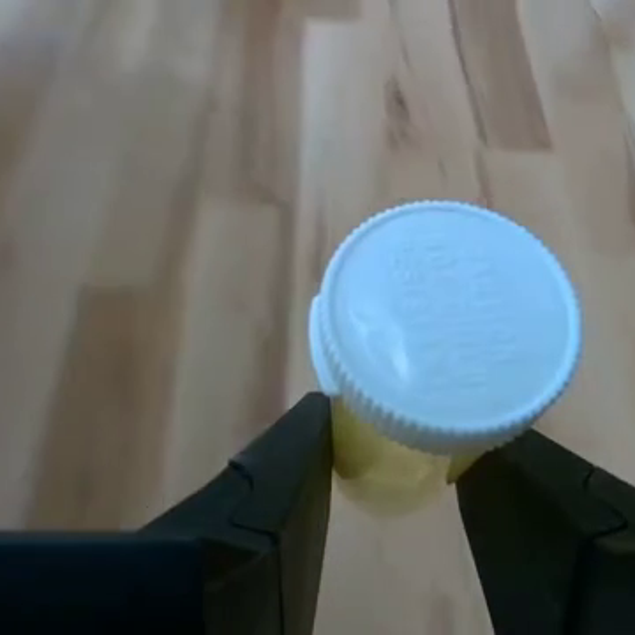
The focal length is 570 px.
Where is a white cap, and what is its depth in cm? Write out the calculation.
Location: (445, 325)
Opposite edges: (329, 268), (564, 386)
Size in the image = √((564 - 329)² + (386 - 268)²) = 263 px
True size ≈ 2.7 cm
Depth = focal length · true size / size in the image = 570 · 2.7 / 263 = 5.9 cm
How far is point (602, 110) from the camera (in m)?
0.316
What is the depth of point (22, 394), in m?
0.212
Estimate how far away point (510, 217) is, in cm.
27.2
